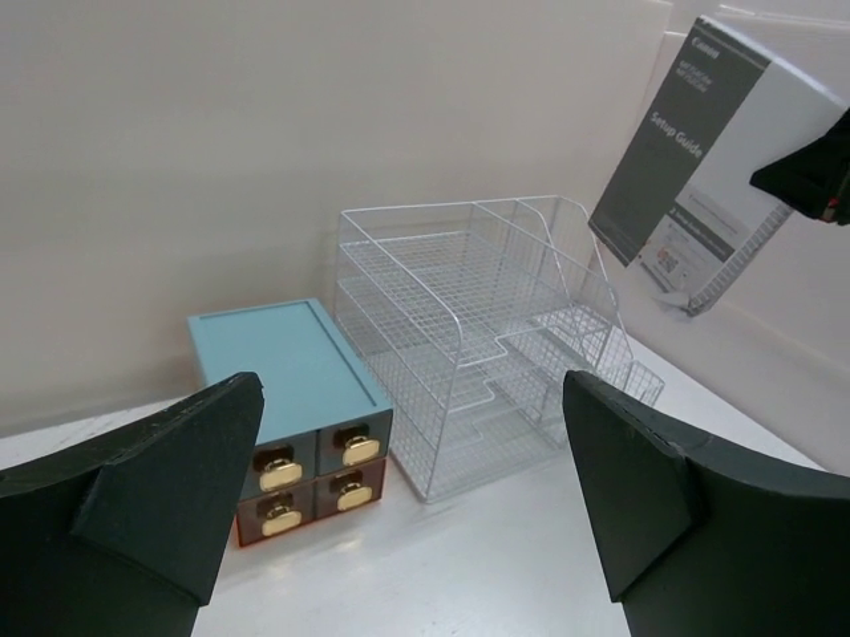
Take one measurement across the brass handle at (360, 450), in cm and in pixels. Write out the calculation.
True size ~ 3.6 cm
Edge pixels: (344, 450), (379, 450)
Size in the image = 379 - 344 = 35 px
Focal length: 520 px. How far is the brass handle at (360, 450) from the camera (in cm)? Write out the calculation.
Distance from the camera = focal length * true size / size in the image = 520 * 3.6 / 35 = 53.5 cm
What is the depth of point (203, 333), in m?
0.58
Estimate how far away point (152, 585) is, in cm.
9.1
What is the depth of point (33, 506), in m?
0.07
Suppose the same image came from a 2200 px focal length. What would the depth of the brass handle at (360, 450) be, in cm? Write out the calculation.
Distance from the camera = focal length * true size / size in the image = 2200 * 3.6 / 35 = 226.3 cm
